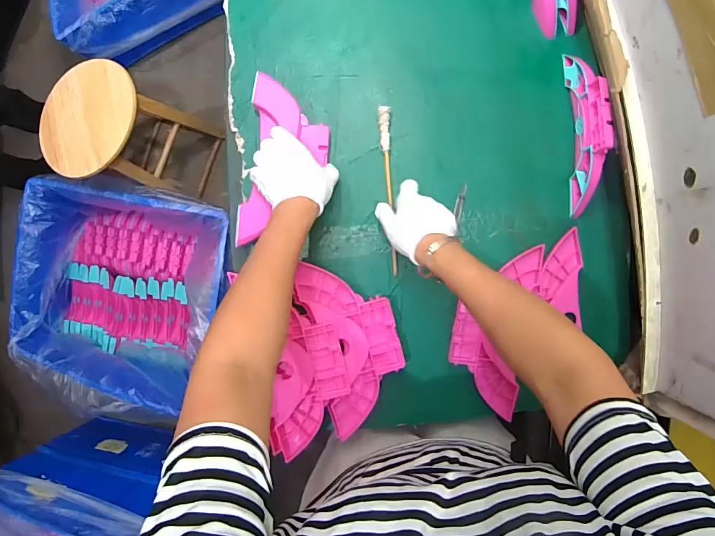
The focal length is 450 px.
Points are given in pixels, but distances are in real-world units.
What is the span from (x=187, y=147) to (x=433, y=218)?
1.156 metres

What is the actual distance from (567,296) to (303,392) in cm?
39.2

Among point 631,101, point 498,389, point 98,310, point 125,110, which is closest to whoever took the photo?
point 631,101

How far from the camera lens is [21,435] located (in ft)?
4.887

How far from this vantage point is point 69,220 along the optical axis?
118.4cm

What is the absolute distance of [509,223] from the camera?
24.21 inches

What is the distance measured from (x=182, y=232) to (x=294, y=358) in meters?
0.921

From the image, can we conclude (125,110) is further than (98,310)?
No

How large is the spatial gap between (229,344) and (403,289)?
1.021 ft

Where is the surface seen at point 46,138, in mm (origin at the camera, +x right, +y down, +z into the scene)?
(-727, -289, 833)

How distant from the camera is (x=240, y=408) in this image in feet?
1.043

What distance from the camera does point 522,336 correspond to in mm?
384

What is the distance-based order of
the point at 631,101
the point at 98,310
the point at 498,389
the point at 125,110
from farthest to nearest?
the point at 98,310, the point at 125,110, the point at 498,389, the point at 631,101

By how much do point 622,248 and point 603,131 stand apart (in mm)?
213

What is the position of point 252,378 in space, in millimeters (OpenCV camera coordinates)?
(-87, 94, 362)

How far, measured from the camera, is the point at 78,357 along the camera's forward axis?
112.9 centimetres

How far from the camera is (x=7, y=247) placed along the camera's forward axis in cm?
146.8

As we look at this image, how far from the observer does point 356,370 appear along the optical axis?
0.590 meters

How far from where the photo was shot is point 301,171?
539 mm

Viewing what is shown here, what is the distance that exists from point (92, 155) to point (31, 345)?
0.688 meters

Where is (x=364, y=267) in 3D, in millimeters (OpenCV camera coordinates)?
(10, -1, 615)

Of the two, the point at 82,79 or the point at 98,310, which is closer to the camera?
the point at 82,79

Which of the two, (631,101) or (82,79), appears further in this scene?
(82,79)
